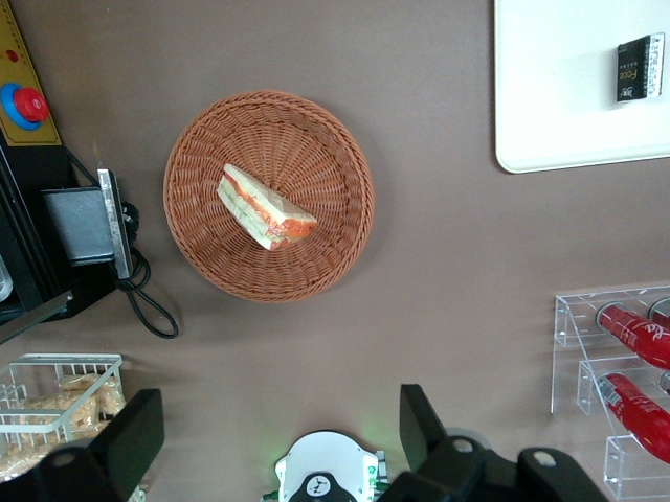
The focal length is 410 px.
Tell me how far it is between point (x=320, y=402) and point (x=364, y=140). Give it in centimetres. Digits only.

45.1

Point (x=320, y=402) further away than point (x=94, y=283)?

yes

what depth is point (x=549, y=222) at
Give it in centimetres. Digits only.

61.3

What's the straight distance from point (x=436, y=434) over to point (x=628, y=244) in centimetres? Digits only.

65.9

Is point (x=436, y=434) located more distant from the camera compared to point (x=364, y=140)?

no

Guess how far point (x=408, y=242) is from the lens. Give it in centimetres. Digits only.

63.0

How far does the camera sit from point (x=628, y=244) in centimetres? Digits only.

61.9

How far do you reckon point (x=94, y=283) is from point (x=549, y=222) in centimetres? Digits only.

68.2

